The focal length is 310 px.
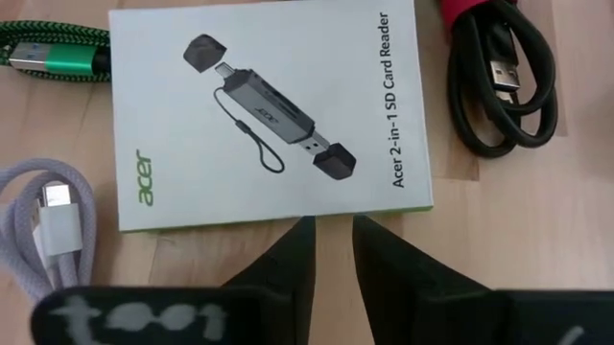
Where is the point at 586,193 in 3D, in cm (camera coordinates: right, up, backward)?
(12.7, -0.8, -14.1)

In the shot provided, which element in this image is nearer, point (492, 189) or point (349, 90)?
point (349, 90)

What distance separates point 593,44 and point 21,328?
290 mm

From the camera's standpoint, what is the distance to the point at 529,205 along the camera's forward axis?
138 millimetres

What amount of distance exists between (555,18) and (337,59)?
14.2cm

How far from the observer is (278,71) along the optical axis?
0.11m

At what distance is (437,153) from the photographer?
0.465 ft

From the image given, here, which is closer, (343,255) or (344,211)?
(344,211)

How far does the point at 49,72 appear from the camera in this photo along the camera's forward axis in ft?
0.43

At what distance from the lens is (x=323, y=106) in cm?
10.6

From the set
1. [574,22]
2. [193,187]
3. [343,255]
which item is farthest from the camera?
[574,22]

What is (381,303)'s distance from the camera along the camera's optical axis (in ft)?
0.25

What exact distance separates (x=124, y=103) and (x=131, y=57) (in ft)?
0.05

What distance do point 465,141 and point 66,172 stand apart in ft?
0.54

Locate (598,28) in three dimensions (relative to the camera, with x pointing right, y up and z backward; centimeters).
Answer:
(15.5, 7.9, -16.5)

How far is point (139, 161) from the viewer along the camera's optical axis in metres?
0.10

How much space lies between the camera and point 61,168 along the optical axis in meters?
0.11
